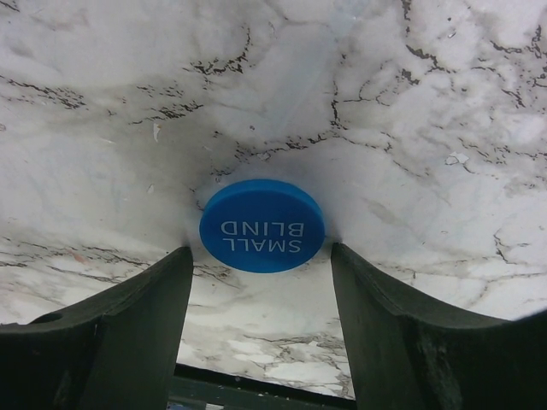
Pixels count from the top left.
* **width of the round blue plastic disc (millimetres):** 49
